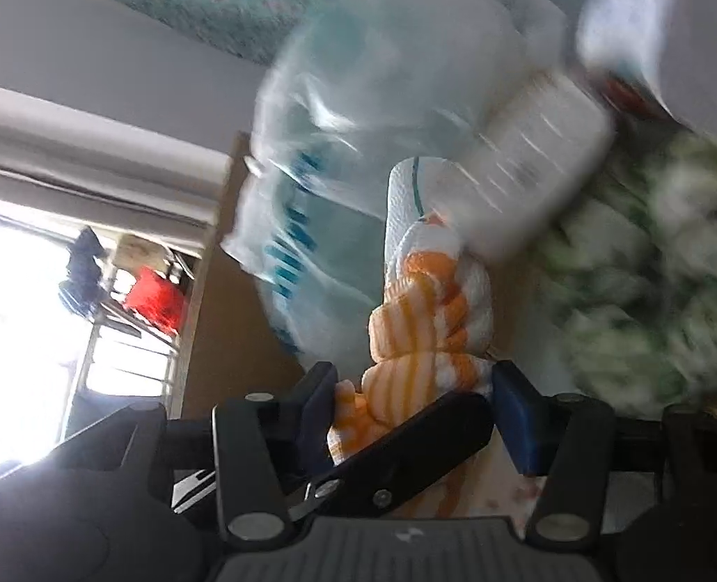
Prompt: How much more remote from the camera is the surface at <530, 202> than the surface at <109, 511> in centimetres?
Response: 8

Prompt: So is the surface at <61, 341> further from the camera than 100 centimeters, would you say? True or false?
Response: True.

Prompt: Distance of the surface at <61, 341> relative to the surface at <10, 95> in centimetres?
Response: 158

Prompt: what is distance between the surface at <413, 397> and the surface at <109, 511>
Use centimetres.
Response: 8

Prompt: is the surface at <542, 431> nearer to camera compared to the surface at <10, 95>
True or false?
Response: True.

